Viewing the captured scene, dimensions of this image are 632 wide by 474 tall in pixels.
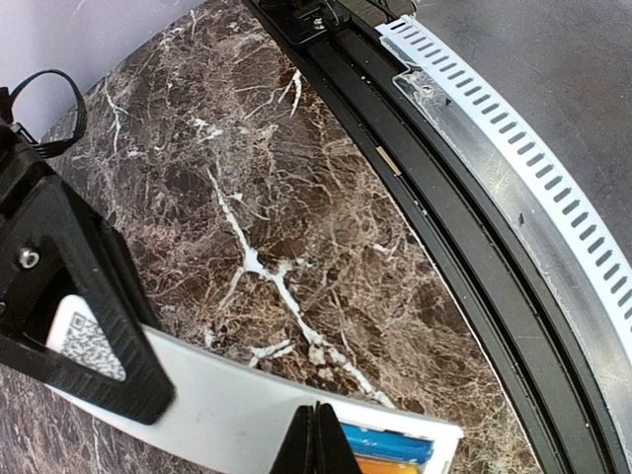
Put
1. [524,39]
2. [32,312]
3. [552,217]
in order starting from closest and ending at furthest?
[32,312]
[552,217]
[524,39]

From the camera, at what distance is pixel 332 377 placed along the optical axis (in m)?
0.208

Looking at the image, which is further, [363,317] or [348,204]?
[348,204]

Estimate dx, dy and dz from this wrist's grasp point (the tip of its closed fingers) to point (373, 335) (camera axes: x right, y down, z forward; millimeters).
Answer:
(40, 8, 116)

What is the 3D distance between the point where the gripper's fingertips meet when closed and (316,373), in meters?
0.124

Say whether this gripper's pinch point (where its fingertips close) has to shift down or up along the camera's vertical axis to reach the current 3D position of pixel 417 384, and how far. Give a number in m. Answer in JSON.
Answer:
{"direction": "down", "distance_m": 0.037}

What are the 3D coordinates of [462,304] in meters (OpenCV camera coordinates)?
(0.098, 0.042, 0.198)

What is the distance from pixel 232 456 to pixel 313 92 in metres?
0.278

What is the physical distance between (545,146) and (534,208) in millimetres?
54

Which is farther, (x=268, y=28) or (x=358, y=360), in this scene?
(x=268, y=28)

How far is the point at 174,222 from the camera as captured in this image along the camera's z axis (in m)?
0.284

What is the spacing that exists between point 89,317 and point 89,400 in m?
0.027

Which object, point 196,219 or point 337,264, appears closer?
point 337,264

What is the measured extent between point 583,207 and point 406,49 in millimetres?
200

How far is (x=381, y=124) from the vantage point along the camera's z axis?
252 millimetres

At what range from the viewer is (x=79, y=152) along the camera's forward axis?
1.243ft

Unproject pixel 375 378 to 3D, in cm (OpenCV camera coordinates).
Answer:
(4.3, 8.9, 20.0)

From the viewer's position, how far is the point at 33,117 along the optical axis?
0.445 metres

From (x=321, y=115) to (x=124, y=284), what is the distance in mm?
214

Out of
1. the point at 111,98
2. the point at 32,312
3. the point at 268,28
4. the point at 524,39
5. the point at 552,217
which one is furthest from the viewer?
the point at 111,98

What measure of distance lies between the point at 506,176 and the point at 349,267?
0.130m

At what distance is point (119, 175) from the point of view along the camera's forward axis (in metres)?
0.331

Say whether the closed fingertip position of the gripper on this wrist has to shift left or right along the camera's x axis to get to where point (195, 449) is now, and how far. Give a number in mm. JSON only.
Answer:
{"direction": "left", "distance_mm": 37}

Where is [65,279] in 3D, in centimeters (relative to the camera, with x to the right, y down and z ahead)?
(-8.5, 1.5, 9.7)

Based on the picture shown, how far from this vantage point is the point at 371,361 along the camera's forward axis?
0.204m

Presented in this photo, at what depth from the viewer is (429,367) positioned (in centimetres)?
19.2

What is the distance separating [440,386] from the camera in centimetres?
18.6
